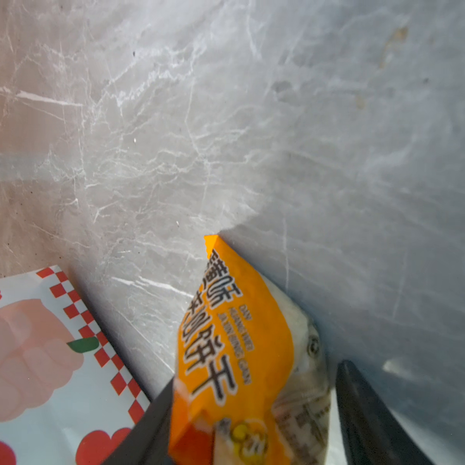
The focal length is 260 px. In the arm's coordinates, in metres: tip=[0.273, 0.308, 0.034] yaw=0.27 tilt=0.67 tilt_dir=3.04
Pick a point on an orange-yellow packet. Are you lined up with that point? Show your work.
Orange-yellow packet: pixel (240, 334)
Spot straight below the gripper: (291, 343)
Error right in the image ≈ 0.001 m
Error up in the image ≈ 0.023 m
Image right, in the arm's axes = (cos(yaw), sin(yaw)) = (cos(0.27), sin(0.27)) = (0.964, 0.267)
Image up, in the arm's axes = (-sin(yaw), cos(yaw)) = (-0.267, 0.964)
Move = error right * image right + error up * image up = 0.001 * (0.964, 0.267) + 0.023 * (-0.267, 0.964) = (-0.005, 0.022) m
New position = tip + move = (0.273, 0.308) + (-0.005, 0.022) = (0.268, 0.330) m
Distance to move = sqrt((-0.005)^2 + 0.022^2) = 0.023 m
Lined up (within 0.02 m)? 0.023 >= 0.02, so no
